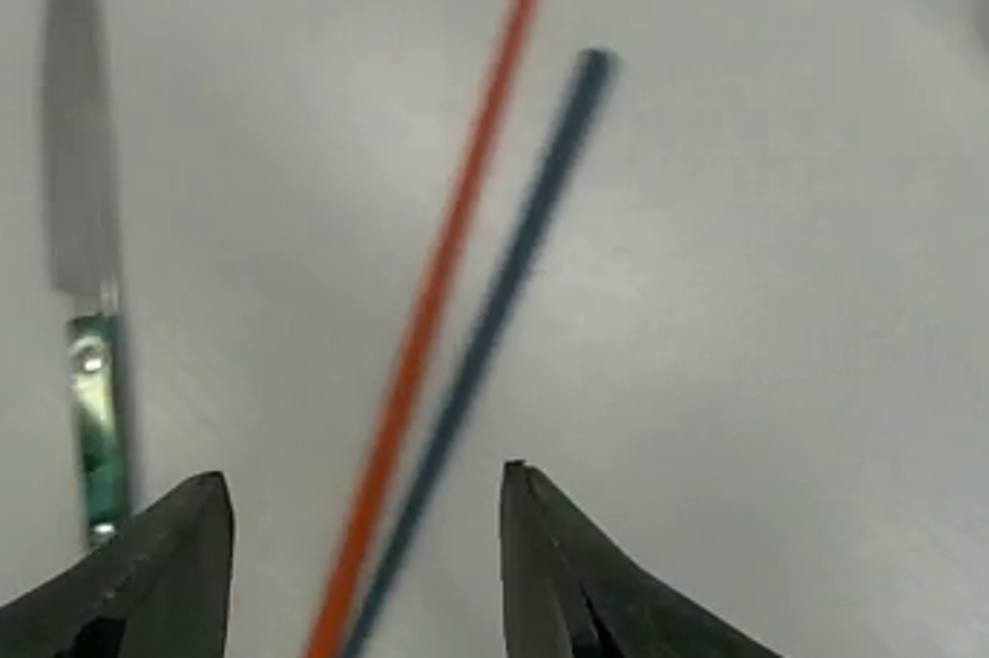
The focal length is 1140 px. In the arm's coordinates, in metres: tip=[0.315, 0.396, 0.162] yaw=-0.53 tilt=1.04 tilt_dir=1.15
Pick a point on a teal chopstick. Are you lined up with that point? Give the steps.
Teal chopstick: at (464, 374)
Where the gripper would land if it went straight down: (491, 507)
Error right in the image ~ -0.005 m
Error up in the image ~ 0.033 m
Image right, in the arm's axes = (cos(yaw), sin(yaw)) = (cos(-0.53), sin(-0.53)) = (0.863, -0.506)
Image up, in the arm's axes = (-sin(yaw), cos(yaw)) = (0.506, 0.863)
Move = error right * image right + error up * image up = -0.005 * (0.863, -0.506) + 0.033 * (0.506, 0.863) = (0.012, 0.031) m
Goal = tip + move = (0.315, 0.396) + (0.012, 0.031) = (0.327, 0.427) m
Distance to move = sqrt(0.012**2 + 0.031**2) = 0.033 m
Lined up (within 0.02 m)? 0.033 >= 0.02, so no
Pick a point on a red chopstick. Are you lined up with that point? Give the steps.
Red chopstick: at (418, 326)
Where the gripper would land if it went straight down: (491, 507)
Error right in the image ~ -0.016 m
Error up in the image ~ 0.045 m
Image right, in the arm's axes = (cos(yaw), sin(yaw)) = (cos(-0.53), sin(-0.53)) = (0.863, -0.506)
Image up, in the arm's axes = (-sin(yaw), cos(yaw)) = (0.506, 0.863)
Move = error right * image right + error up * image up = -0.016 * (0.863, -0.506) + 0.045 * (0.506, 0.863) = (0.009, 0.047) m
Goal = tip + move = (0.315, 0.396) + (0.009, 0.047) = (0.324, 0.443) m
Distance to move = sqrt(0.009**2 + 0.047**2) = 0.048 m
Lined up (within 0.02 m)? 0.048 >= 0.02, so no
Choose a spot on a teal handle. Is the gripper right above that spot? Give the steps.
Teal handle: at (99, 426)
Where the gripper would land if it went straight down: (491, 507)
Error right in the image ~ -0.102 m
Error up in the image ~ 0.022 m
Image right, in the arm's axes = (cos(yaw), sin(yaw)) = (cos(-0.53), sin(-0.53)) = (0.863, -0.506)
Image up, in the arm's axes = (-sin(yaw), cos(yaw)) = (0.506, 0.863)
Move = error right * image right + error up * image up = -0.102 * (0.863, -0.506) + 0.022 * (0.506, 0.863) = (-0.077, 0.071) m
Goal = tip + move = (0.315, 0.396) + (-0.077, 0.071) = (0.238, 0.467) m
Distance to move = sqrt((-0.077)**2 + 0.071**2) = 0.105 m
Lined up (within 0.02 m)? 0.105 >= 0.02, so no
